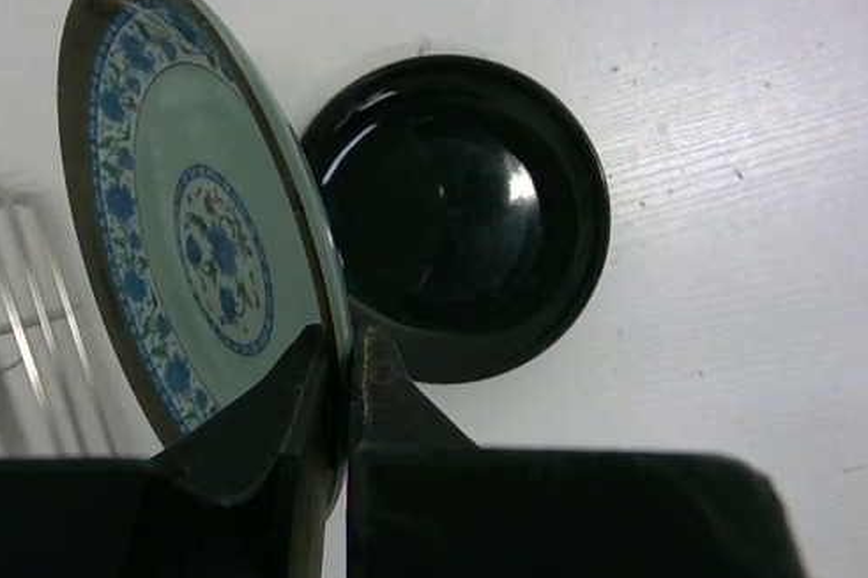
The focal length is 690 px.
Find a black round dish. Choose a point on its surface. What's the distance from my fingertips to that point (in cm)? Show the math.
Where the fingertips would meet: at (332, 326), depth: about 14.9 cm
Black round dish: at (462, 182), depth: about 32.0 cm
Forward = object depth - fingertip depth = 32.0 - 14.9 = 17.1 cm
Right of the fingertips: about 5.3 cm
Down from the fingertips: about -4.8 cm
Straight-line distance = sqrt(forward^2 + right^2 + down^2) = sqrt(17.1^2 + 5.3^2 + (-4.8)^2) = 18.5 cm
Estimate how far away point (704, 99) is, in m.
0.31
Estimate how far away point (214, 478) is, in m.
0.07
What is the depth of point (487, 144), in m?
0.32
